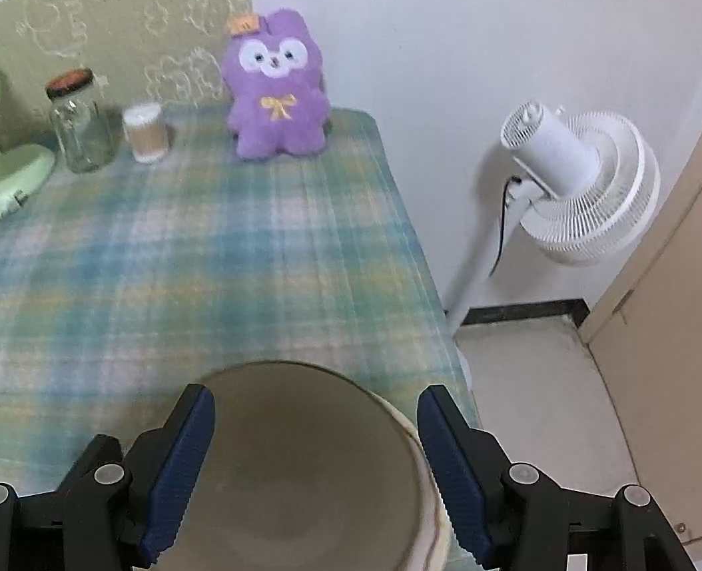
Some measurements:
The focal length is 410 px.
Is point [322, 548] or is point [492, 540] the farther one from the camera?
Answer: Point [322, 548].
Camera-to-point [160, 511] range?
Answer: 2.7in.
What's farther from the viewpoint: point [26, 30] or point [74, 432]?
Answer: Point [26, 30].
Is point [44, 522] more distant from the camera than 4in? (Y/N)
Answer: N.
